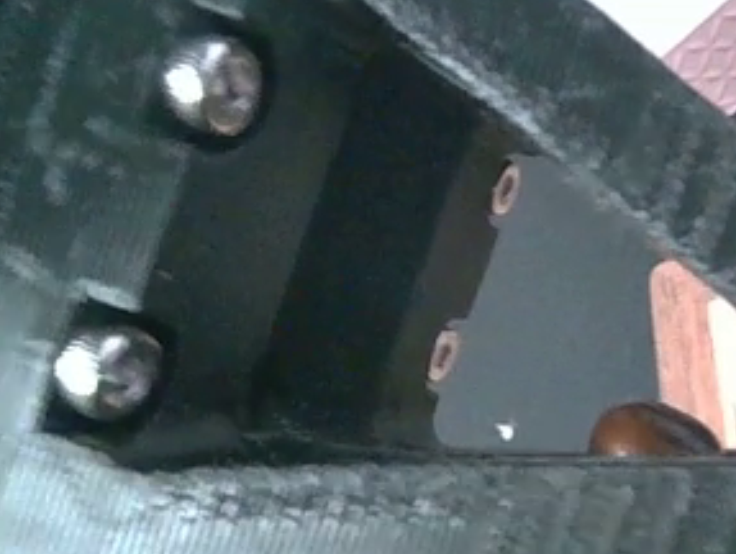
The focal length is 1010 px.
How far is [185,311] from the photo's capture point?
7.9 centimetres

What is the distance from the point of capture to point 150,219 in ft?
0.25

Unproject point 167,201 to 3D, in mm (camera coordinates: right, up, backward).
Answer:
(-14, 5, -75)

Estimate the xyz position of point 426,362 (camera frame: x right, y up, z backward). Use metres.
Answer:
(0.006, -0.009, -0.106)

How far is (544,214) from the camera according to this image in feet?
1.37

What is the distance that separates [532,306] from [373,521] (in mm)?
335

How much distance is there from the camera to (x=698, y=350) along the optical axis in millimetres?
315

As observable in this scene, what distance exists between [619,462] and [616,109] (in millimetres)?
25

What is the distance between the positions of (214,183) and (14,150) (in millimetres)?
14

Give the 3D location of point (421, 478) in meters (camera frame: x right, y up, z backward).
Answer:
(0.004, -0.014, -0.069)

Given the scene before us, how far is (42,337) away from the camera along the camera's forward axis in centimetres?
7.4

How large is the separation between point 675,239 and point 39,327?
4.5cm

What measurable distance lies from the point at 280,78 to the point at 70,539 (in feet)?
0.12

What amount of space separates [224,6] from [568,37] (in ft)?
0.08

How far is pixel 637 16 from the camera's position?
1.470 ft

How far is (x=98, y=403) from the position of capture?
0.07m

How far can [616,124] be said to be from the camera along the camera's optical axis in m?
0.07

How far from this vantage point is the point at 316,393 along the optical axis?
94 millimetres
